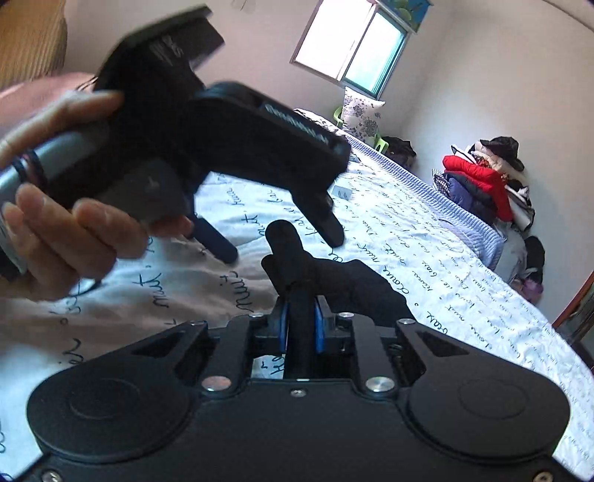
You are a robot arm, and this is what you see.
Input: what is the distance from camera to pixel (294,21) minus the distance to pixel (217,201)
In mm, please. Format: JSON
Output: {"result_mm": 1424}
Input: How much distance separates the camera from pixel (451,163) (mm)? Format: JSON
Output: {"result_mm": 2008}
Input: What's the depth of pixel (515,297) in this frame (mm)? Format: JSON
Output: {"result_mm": 553}
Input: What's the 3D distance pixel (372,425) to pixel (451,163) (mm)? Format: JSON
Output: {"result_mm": 2438}
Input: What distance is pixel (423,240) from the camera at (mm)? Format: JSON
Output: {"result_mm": 583}
